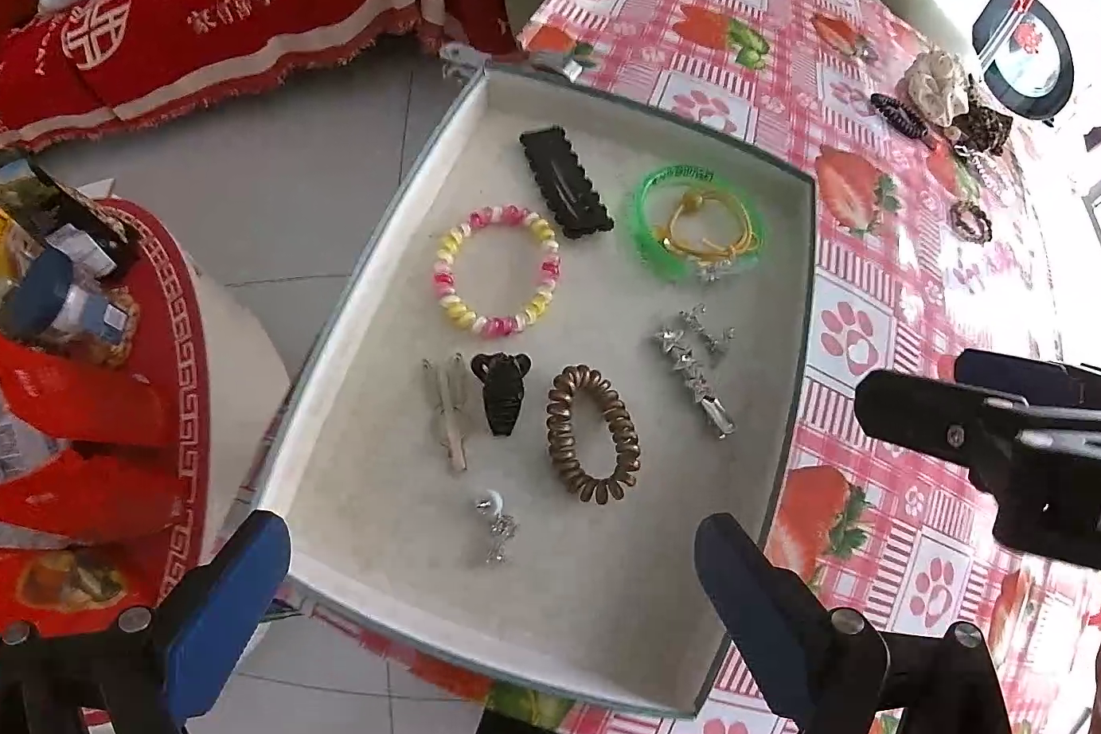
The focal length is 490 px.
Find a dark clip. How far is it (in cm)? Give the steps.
Pixel: (501, 371)
Edge pixels: (500, 353), (500, 435)
Size in the image = 435 - 353 = 82 px
Physical size: about 3.7 cm
Depth = focal length * physical size / size in the image = 490 * 3.7 / 82 = 22.1 cm
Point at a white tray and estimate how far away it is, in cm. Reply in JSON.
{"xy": [599, 611], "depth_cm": 20.0}
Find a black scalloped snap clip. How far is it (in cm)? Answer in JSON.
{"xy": [568, 191], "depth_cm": 24.9}
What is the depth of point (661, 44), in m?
0.30
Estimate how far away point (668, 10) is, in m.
0.31
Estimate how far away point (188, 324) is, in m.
0.47
